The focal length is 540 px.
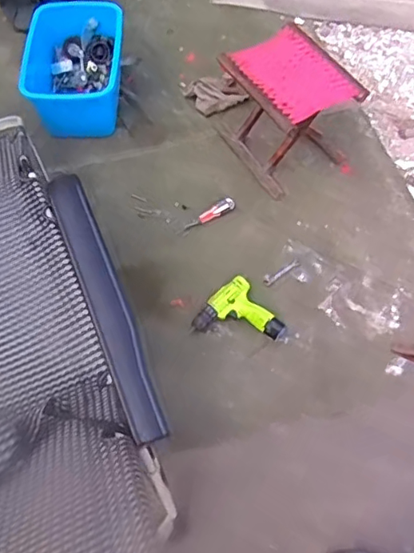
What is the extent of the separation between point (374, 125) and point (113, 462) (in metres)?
1.297

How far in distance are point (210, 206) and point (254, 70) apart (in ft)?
1.200

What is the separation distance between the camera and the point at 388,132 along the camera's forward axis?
159.1cm

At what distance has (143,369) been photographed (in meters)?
0.794

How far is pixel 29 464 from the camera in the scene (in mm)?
789

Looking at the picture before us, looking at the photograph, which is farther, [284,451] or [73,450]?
[284,451]

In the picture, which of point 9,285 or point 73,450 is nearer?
point 73,450

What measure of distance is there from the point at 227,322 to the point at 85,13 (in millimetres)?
1021

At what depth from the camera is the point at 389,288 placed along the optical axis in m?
1.360

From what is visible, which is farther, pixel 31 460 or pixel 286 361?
pixel 286 361

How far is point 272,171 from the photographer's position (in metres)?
1.517

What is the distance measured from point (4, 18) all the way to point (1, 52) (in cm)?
24.5

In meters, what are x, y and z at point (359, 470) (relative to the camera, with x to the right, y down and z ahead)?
(0.328, 0.417, 1.215)

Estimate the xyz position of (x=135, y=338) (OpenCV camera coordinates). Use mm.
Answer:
(-106, 91, 808)

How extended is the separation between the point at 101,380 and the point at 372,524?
2.174 feet

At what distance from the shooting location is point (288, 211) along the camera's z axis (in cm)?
147.6

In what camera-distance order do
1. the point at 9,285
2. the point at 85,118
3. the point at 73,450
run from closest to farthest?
the point at 73,450 → the point at 9,285 → the point at 85,118

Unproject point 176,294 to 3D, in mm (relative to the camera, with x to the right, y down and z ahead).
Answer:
(-80, 45, 1413)

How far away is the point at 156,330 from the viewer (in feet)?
4.240

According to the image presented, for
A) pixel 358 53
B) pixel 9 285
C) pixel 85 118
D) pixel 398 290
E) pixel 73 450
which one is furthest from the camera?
pixel 358 53

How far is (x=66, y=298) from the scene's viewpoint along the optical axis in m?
1.025

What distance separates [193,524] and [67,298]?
1.732 ft

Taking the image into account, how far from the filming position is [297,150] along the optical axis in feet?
5.046
